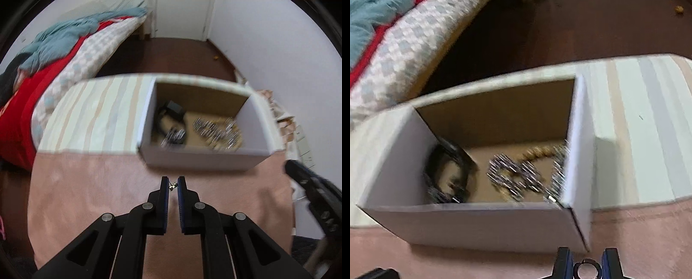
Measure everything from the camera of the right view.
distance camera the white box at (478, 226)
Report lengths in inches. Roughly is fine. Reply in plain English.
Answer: It's roughly 7 inches from the lens.
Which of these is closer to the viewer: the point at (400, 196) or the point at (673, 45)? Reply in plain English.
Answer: The point at (400, 196).
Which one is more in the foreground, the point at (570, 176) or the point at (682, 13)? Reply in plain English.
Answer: Closer: the point at (570, 176)
